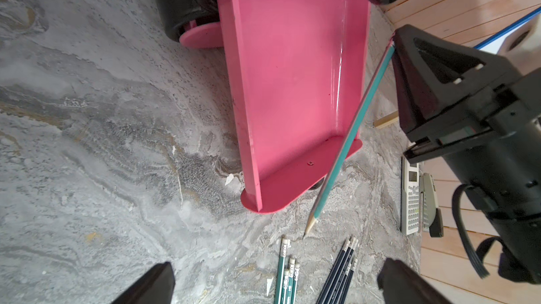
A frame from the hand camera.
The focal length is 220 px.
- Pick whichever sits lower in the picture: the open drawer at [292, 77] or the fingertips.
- the fingertips
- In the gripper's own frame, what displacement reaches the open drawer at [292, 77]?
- right by 1.4 cm / up by 4.3 cm / forward by 16.0 cm
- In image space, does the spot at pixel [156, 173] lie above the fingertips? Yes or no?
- yes
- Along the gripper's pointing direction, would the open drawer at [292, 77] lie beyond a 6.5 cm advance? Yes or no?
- yes
